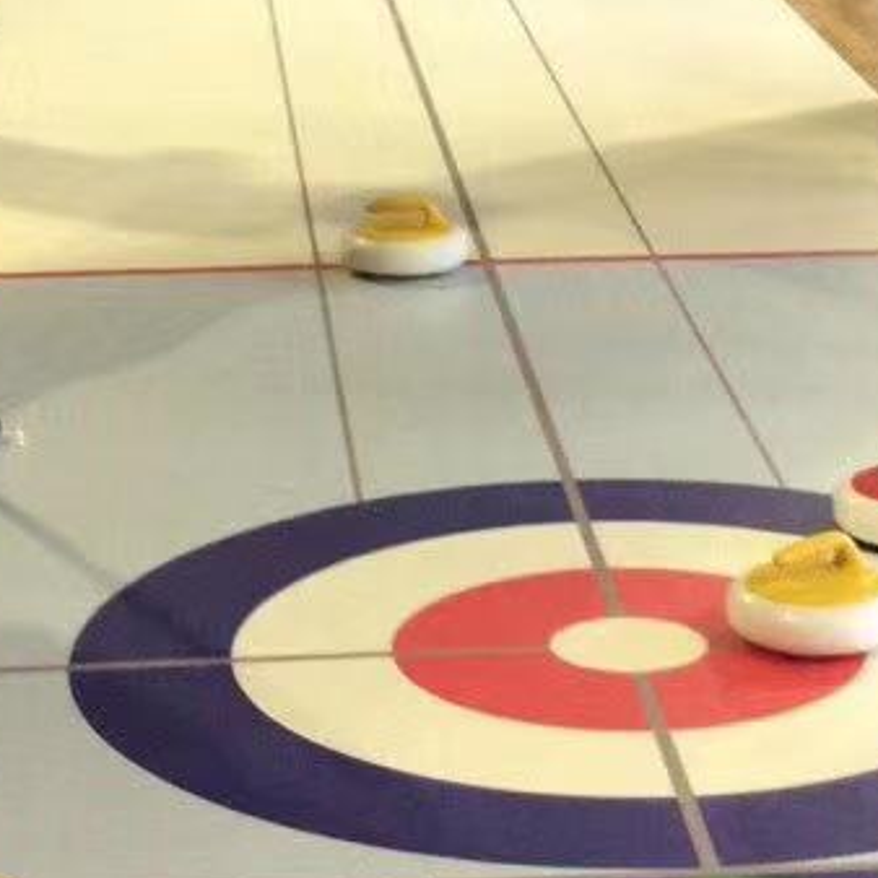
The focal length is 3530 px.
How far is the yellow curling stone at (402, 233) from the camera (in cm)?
630.9
